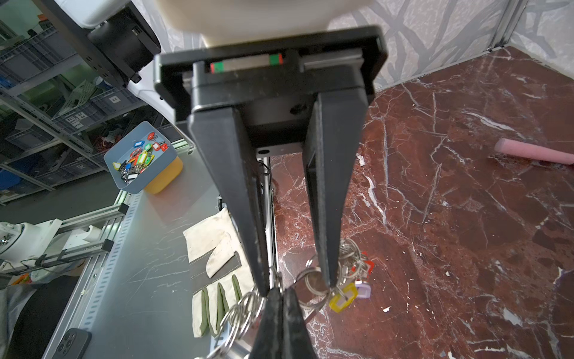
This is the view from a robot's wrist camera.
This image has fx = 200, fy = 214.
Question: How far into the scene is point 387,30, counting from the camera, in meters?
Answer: I'd say 0.57 m.

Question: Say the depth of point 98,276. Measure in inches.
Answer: The camera is 22 in from point 98,276.

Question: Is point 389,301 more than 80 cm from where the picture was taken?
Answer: no

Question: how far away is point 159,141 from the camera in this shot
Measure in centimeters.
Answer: Estimated at 71 cm.

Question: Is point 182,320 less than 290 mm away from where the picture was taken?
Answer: no

